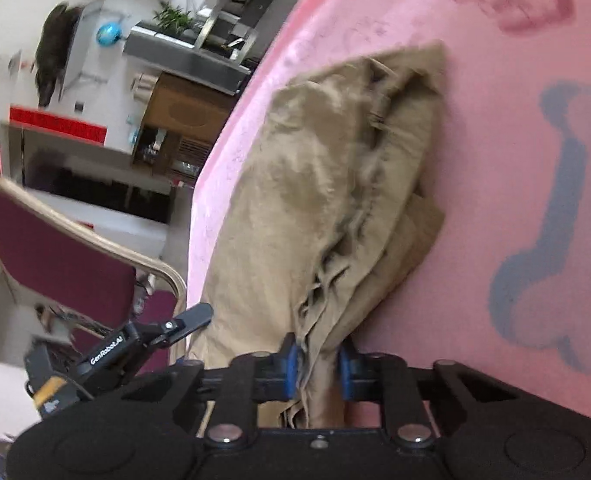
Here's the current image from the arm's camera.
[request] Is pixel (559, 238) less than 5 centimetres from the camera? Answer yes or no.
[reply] No
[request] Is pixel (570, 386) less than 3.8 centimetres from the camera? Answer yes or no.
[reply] No
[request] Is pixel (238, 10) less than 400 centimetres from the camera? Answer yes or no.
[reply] Yes
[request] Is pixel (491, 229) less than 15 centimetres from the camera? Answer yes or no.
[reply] Yes
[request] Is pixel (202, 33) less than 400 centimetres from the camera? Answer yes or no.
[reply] Yes
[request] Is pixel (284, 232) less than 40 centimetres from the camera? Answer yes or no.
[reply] Yes
